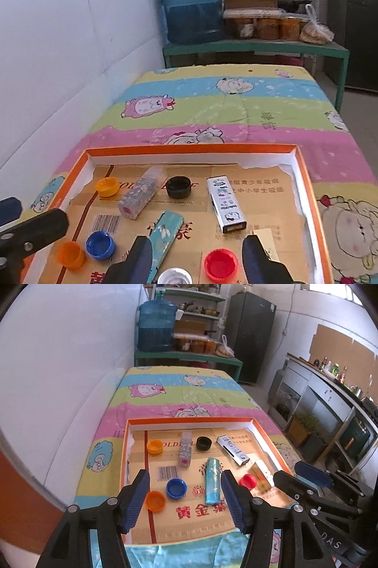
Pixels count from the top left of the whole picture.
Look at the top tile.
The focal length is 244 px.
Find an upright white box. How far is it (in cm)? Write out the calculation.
Pixel: (225, 205)
Edges: (214, 207), (237, 200)
Size in the image = √((237 − 214)² + (207 − 200)²) = 24 px
True size ≈ 2.6 cm
Distance = focal length × true size ÷ size in the image = 244 × 2.6 ÷ 24 = 26.4 cm
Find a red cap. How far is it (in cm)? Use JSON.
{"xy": [220, 265], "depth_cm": 21.6}
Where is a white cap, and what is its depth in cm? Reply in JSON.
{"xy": [175, 283], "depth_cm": 20.5}
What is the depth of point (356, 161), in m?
0.313
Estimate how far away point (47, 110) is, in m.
0.346
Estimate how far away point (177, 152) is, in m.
0.324
